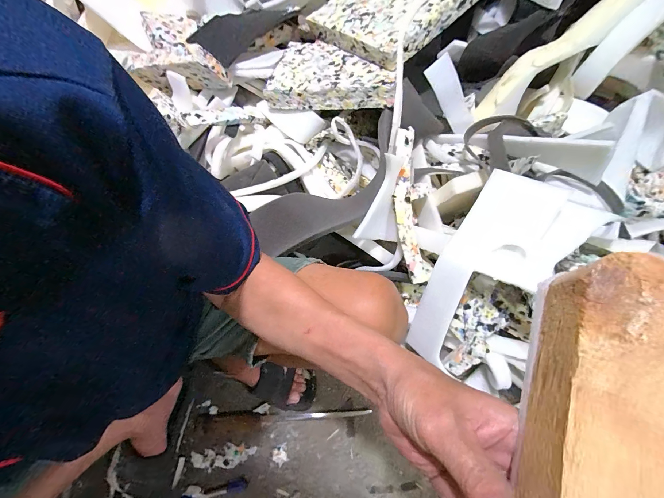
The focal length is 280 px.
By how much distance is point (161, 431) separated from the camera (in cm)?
52.2

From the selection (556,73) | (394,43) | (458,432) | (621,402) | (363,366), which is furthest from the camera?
(556,73)

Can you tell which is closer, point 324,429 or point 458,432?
point 458,432

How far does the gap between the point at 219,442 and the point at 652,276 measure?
722 mm

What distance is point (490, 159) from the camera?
0.602 m

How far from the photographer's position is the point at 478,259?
1.615ft

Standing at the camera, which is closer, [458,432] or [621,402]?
[621,402]

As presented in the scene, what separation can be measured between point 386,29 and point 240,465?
947 millimetres

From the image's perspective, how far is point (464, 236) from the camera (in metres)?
0.520

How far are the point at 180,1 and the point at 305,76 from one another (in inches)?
18.12

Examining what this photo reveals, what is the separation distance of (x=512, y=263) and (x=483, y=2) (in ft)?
1.953

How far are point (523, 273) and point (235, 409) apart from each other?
24.67 inches

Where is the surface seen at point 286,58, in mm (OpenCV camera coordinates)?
(-109, -460, 682)

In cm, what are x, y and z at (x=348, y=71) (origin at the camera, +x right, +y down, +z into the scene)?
(3.7, -39.4, 62.5)

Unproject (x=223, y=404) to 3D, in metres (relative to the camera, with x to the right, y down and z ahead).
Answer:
(-0.239, 0.342, 0.620)

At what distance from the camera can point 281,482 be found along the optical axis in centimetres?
56.6

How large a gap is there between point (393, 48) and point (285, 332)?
22.60 inches

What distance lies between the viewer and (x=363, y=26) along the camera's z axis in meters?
0.619

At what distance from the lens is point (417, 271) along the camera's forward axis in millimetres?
562

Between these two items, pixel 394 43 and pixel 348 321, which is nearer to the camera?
pixel 348 321

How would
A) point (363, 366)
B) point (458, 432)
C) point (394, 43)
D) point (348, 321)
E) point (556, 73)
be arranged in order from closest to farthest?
point (458, 432) → point (363, 366) → point (348, 321) → point (394, 43) → point (556, 73)

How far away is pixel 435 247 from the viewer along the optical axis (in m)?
0.566

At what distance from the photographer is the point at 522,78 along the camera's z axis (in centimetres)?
57.6
